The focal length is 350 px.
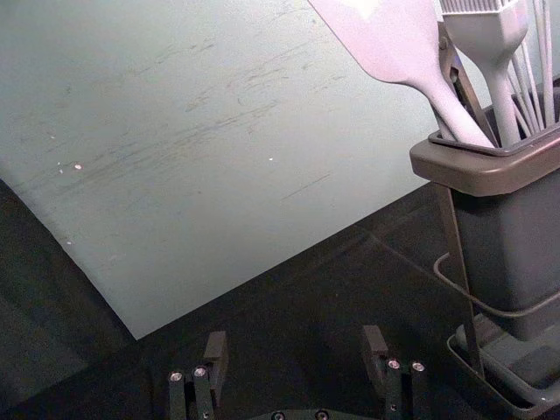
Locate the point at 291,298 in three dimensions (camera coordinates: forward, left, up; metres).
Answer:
(0.383, -0.012, -0.104)

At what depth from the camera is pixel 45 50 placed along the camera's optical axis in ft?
1.75

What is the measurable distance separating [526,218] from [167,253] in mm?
639

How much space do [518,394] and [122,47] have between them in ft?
2.17

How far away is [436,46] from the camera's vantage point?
155 millimetres

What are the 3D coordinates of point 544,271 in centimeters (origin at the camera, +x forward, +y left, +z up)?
(17.5, -13.5, -3.4)

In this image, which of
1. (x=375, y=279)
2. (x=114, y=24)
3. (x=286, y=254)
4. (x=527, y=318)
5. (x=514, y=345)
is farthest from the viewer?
(x=286, y=254)

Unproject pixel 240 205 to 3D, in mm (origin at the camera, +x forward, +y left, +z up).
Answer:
(712, 85, -1)

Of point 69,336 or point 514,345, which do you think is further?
point 69,336

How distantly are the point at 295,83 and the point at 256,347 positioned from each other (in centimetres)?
50.8

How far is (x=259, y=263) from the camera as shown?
0.77 meters

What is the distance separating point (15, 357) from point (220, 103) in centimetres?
52.8

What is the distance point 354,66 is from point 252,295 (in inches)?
20.66

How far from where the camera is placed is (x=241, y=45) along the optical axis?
2.044 feet

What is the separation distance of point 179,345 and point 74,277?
1.085ft

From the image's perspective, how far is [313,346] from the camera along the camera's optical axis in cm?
32.0

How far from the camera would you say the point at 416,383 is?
13.1 centimetres

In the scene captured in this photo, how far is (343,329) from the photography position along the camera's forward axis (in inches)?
12.72

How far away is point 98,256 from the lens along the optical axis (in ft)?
2.13

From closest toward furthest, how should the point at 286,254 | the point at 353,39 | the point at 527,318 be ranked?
the point at 353,39, the point at 527,318, the point at 286,254

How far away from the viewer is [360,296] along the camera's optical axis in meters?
0.35

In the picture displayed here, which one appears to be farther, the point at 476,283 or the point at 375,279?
the point at 375,279

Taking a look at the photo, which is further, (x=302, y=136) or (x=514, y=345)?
(x=302, y=136)
